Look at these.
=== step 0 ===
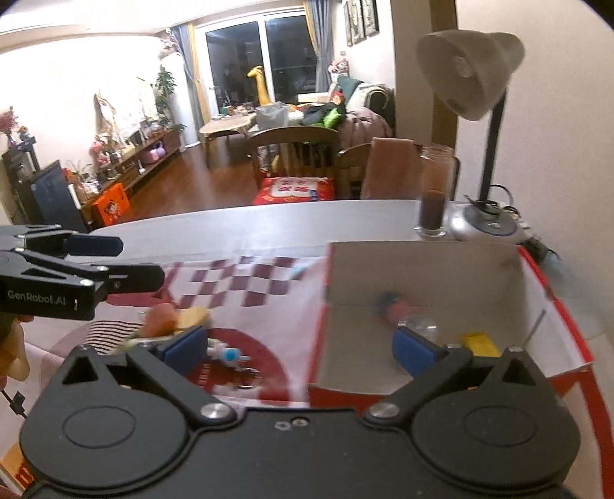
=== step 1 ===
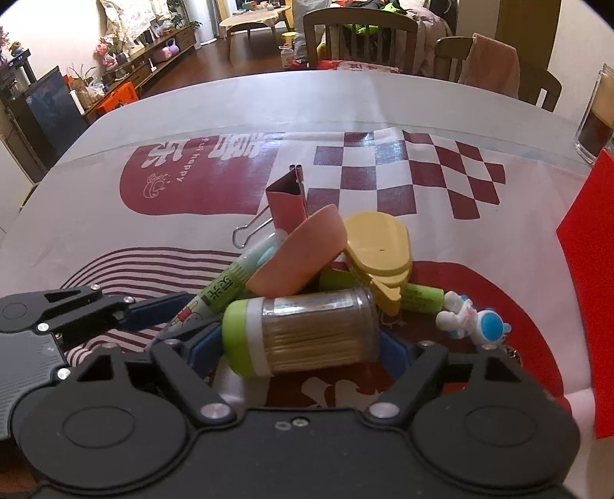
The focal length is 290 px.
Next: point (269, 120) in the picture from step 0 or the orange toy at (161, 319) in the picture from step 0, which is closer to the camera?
The orange toy at (161, 319) in the picture from step 0
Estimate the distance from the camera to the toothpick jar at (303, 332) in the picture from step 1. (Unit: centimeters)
12.4 cm
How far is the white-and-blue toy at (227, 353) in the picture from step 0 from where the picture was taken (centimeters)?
33.8 cm
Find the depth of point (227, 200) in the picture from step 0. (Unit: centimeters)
247.0 cm
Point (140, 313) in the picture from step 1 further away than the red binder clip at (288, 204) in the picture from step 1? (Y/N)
N
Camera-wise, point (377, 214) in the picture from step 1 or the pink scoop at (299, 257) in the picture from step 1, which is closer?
The pink scoop at (299, 257) in the picture from step 1
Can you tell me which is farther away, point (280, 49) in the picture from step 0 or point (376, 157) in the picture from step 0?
Point (280, 49) in the picture from step 0
